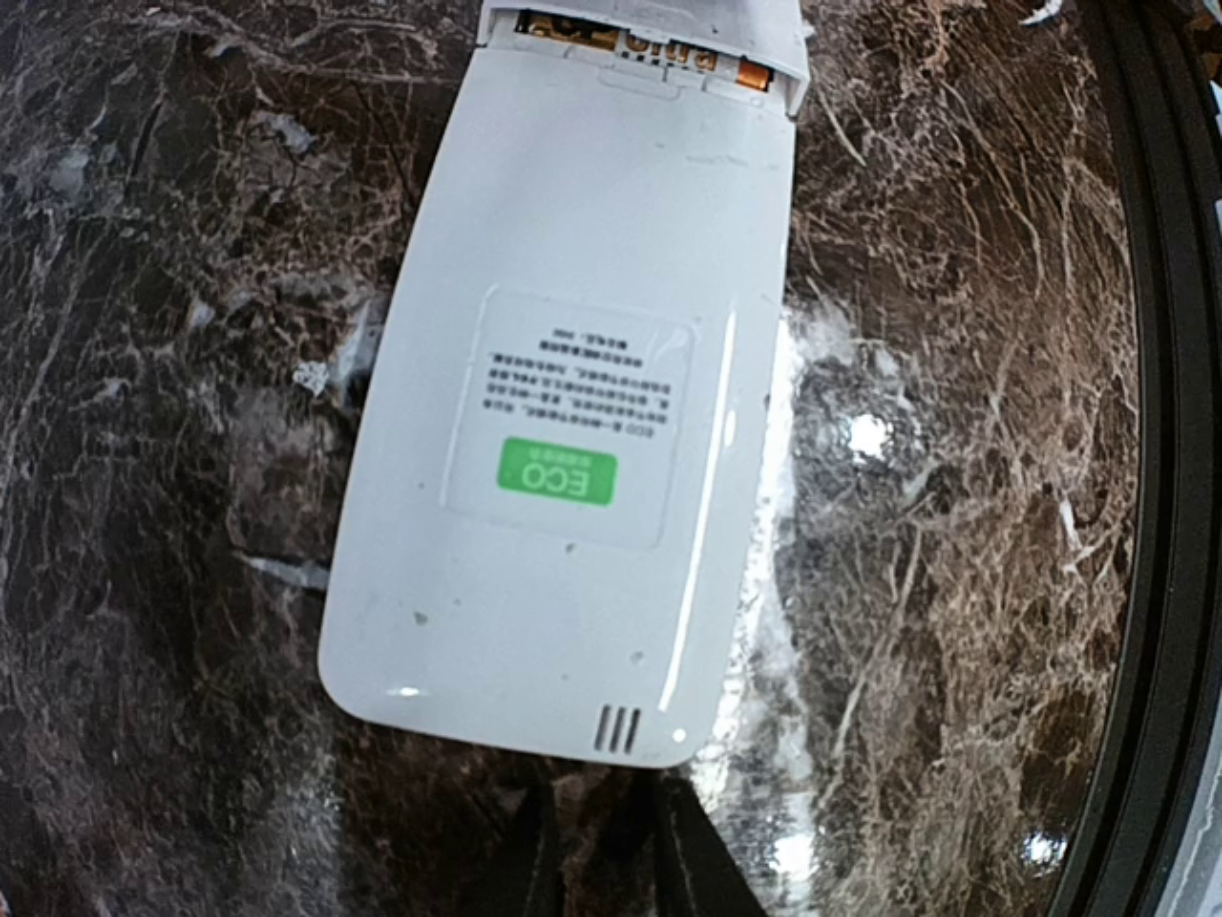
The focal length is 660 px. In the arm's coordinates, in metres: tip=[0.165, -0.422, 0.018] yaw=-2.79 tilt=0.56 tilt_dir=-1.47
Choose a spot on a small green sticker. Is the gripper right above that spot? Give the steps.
Small green sticker: at (541, 469)
Going straight down, the gripper lands at: (606, 797)
Offset right in the picture ≈ -0.010 m
Offset up in the picture ≈ 0.052 m
Picture right, in the arm's axes = (cos(yaw), sin(yaw)) = (cos(-2.79), sin(-2.79)) = (-0.939, -0.344)
Picture up, in the arm's axes = (-sin(yaw), cos(yaw)) = (0.344, -0.939)
Move = offset right × picture right + offset up × picture up = -0.010 × (-0.939, -0.344) + 0.052 × (0.344, -0.939) = (0.027, -0.045) m
Target = tip + move = (0.165, -0.422) + (0.027, -0.045) = (0.192, -0.467) m
Length of the move = √(0.027² + (-0.045)²) = 0.052 m
Lined up (within 0.02 m)? 0.052 ≥ 0.02, so no
